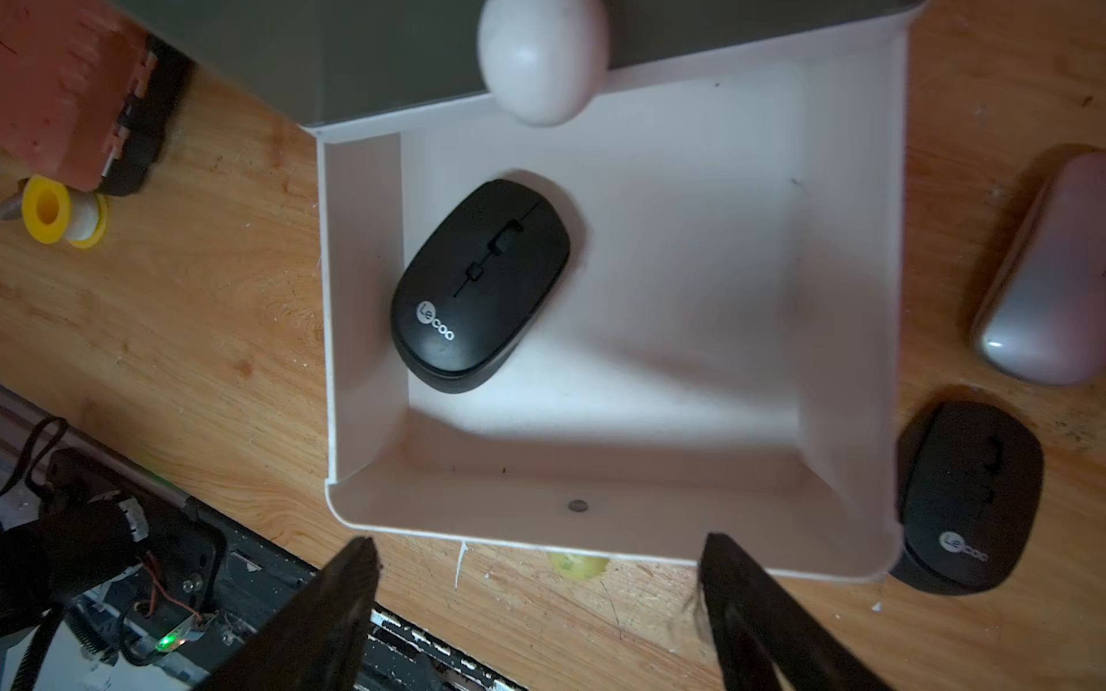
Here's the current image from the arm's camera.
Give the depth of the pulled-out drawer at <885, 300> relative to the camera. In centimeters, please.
12 cm.
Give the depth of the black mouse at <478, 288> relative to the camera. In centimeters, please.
17 cm.
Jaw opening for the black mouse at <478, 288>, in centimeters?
The black mouse at <478, 288>: about 6 cm.
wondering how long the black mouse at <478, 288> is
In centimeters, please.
It's about 9 cm long.
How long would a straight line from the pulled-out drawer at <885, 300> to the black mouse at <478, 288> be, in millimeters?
Straight line: 143 mm.
